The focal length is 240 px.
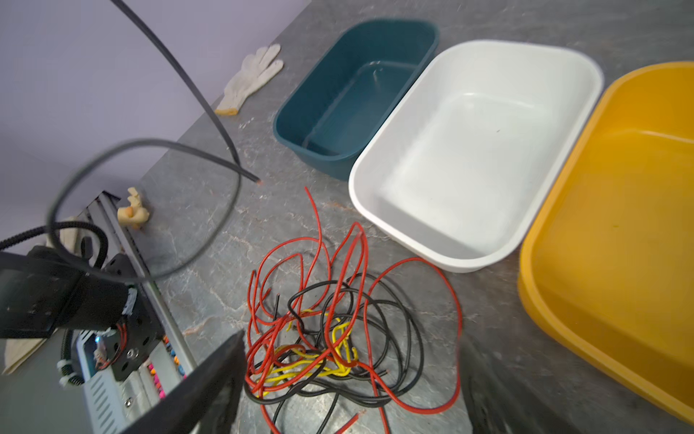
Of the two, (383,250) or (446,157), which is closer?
(383,250)

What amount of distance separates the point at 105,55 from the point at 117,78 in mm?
37

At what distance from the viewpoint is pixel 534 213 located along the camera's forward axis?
0.184 metres

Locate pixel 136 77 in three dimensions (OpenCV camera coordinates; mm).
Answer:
(-434, -248, 491)

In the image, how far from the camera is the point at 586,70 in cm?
22.8

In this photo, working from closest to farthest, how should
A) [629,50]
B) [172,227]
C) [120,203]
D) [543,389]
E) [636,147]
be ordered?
[543,389] → [636,147] → [629,50] → [172,227] → [120,203]

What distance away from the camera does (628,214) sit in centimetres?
21.7

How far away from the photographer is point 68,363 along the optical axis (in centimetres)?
35.0

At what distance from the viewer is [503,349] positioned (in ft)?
0.679

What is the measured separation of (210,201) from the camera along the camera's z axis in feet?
1.367

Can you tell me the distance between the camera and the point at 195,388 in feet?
0.234

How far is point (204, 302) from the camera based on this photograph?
327 mm

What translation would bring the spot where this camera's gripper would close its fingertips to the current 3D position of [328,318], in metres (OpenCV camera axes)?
(-0.019, 0.042, 0.125)

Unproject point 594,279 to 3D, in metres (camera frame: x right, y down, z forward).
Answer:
(0.206, 0.056, 0.205)

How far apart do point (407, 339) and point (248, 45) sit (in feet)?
2.304

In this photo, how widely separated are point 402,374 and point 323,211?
0.640 feet

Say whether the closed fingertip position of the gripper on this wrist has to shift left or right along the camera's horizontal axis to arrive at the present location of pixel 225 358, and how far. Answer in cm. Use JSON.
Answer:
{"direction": "left", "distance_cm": 4.3}

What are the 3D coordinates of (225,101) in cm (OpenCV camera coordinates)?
(-27.8, -22.1, 53.7)

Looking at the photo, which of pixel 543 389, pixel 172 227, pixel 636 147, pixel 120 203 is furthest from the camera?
pixel 120 203

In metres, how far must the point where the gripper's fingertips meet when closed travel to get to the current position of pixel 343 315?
0.169

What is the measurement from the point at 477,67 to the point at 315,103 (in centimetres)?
23.3

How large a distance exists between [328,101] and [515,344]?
1.266 feet

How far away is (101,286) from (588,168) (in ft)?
1.876

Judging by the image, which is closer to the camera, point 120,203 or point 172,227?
point 172,227

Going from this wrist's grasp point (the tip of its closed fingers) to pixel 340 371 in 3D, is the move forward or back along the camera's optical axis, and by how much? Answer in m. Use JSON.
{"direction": "forward", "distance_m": 0.125}

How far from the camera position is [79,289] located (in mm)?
279

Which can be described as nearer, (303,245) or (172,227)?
(303,245)
